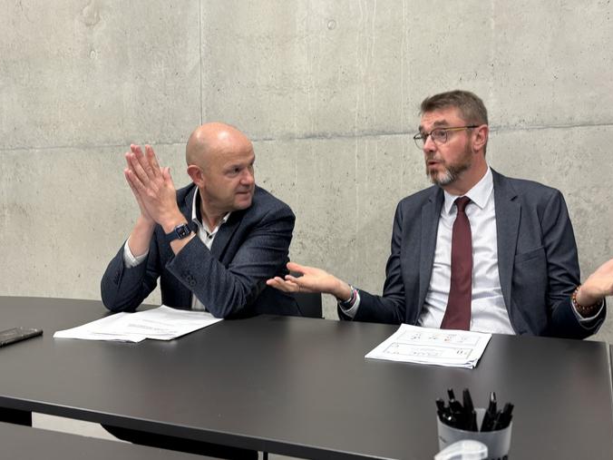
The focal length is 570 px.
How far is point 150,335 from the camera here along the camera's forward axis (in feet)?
4.98

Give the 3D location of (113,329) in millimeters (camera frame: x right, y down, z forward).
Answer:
(-537, 278, 1581)

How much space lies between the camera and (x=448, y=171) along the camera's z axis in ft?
7.22

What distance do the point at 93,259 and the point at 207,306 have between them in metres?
2.21

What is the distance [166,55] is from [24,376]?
2.60 meters

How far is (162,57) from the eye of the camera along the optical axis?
342 centimetres

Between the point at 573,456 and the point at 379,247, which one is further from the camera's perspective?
the point at 379,247

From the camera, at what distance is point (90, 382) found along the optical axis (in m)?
1.16

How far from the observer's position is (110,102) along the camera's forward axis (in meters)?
3.60

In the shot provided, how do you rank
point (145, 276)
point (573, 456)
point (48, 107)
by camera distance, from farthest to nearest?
point (48, 107) → point (145, 276) → point (573, 456)

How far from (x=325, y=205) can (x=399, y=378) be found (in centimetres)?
200

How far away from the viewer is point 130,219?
142 inches

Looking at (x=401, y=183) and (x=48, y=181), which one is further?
(x=48, y=181)

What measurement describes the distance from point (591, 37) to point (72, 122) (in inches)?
120

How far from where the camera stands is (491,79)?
275cm

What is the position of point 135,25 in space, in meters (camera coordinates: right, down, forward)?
(-1.05, -1.25, 3.47)

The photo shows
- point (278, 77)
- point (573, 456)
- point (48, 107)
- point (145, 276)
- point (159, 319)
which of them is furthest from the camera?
point (48, 107)

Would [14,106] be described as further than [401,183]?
Yes

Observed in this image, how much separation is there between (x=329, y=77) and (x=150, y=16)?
123 cm

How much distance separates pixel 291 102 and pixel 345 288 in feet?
5.14

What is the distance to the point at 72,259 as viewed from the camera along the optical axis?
378 centimetres

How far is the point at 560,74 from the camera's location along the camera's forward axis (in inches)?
104

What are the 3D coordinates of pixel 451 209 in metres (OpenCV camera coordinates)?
(0.56, -0.08, 2.21)
